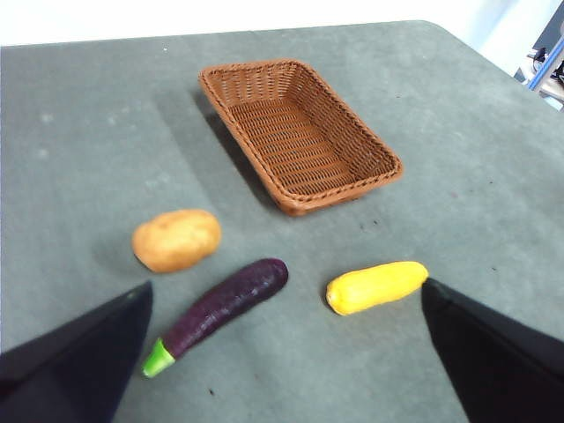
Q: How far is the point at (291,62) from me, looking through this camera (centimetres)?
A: 65.5 cm.
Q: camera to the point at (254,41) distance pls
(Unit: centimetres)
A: 80.2 cm.
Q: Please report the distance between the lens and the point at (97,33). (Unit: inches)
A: 27.0 in.
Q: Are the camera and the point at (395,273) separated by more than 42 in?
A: No.
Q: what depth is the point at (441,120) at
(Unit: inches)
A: 29.6 in.
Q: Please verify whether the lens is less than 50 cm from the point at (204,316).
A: Yes.
